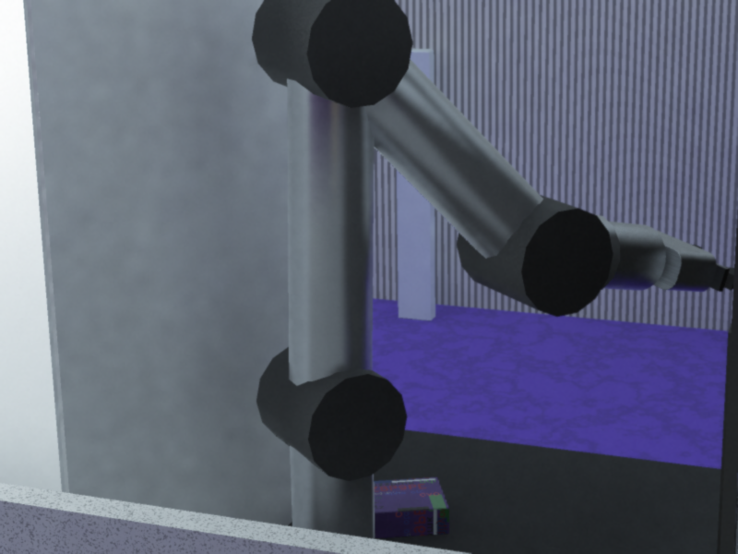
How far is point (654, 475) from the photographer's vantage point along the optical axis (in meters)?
1.613

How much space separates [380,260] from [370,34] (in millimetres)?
3826

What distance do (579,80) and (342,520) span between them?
3.476m

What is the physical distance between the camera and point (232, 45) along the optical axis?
4.343ft

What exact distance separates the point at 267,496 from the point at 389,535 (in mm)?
123

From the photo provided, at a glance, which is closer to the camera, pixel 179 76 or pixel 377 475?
pixel 179 76

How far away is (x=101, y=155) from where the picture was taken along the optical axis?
46.06 inches

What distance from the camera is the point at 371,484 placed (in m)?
1.316

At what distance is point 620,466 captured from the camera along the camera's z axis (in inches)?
64.45

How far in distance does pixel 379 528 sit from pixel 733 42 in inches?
128.39

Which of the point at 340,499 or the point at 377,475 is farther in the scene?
the point at 377,475

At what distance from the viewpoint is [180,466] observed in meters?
1.321

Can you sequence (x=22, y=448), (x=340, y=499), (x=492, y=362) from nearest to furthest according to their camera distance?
(x=22, y=448) → (x=340, y=499) → (x=492, y=362)

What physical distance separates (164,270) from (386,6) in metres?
0.280

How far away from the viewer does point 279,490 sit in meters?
1.491

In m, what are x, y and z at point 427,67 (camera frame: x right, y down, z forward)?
(0.172, -0.613, 4.591)

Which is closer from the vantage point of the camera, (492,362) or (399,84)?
(399,84)

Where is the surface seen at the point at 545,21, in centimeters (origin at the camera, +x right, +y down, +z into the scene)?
(52.1, -75.2, 461.2)

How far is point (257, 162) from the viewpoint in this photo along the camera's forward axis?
1385 millimetres

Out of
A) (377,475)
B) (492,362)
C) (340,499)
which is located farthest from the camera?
(492,362)

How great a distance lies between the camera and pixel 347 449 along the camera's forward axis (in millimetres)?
1267

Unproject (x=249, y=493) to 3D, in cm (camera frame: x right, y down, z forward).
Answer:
(-11.0, 19.9, 143.8)

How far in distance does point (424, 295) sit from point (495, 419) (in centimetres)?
84.0
